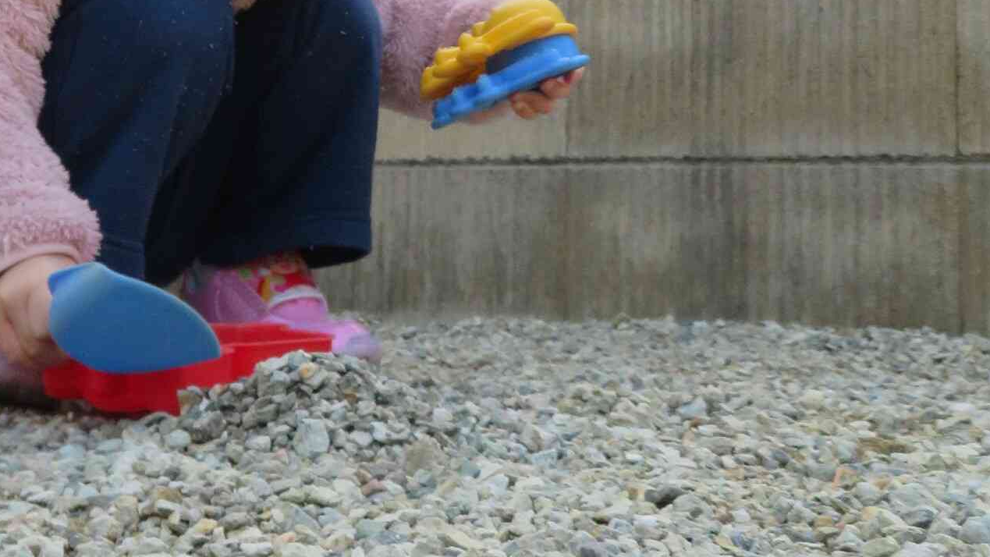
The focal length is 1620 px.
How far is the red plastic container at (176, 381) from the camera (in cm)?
152.3
